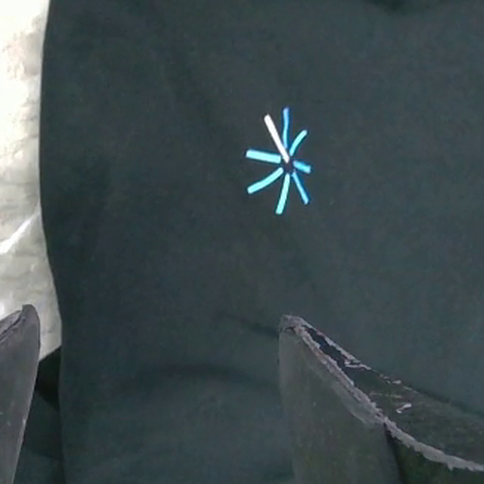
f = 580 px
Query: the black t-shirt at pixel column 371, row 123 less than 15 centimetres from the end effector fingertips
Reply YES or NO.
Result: NO
